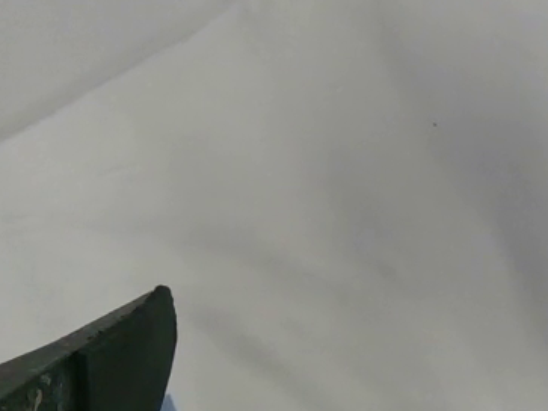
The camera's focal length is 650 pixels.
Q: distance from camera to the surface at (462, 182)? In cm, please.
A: About 22.1 cm.
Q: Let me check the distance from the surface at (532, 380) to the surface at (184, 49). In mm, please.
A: About 180 mm.
